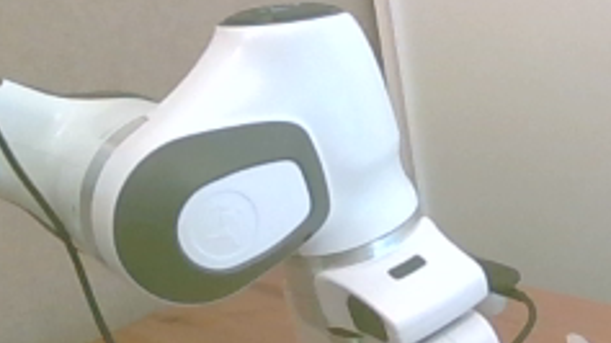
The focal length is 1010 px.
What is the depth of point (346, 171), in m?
0.538
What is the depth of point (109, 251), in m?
0.488
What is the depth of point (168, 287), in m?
0.486
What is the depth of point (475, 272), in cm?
54.7
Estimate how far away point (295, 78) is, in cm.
51.8
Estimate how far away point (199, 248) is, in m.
0.482
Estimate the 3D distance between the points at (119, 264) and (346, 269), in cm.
12.2
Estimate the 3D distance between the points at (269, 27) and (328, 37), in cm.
3.1
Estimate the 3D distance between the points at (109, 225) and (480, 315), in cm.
19.9
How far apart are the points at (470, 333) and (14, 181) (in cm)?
26.1
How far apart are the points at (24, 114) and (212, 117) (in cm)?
12.3
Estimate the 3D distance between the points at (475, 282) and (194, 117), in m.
0.171
